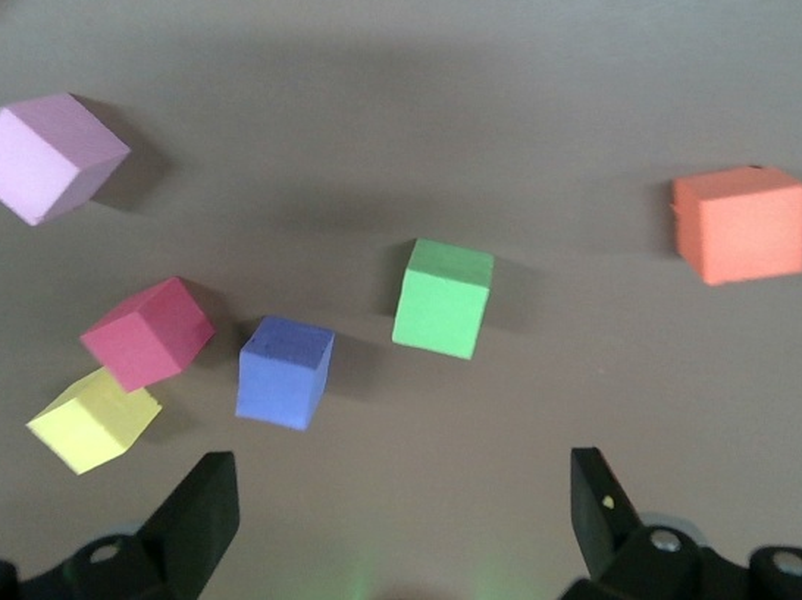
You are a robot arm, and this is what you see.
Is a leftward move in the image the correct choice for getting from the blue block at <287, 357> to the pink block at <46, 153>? yes
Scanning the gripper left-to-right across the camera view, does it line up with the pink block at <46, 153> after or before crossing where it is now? before
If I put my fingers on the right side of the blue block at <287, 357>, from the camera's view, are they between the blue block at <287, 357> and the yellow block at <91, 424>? no
